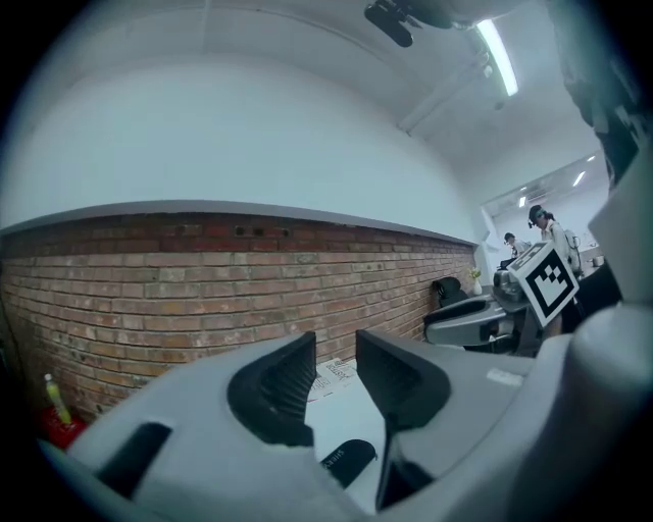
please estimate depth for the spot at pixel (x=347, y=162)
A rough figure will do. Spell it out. Seven hundred fifty-nine millimetres
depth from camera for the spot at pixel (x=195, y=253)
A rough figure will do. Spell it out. Four hundred seventy-two millimetres
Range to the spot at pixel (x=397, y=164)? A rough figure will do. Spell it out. One thousand fifty-two millimetres
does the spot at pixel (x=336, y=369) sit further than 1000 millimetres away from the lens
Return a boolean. False
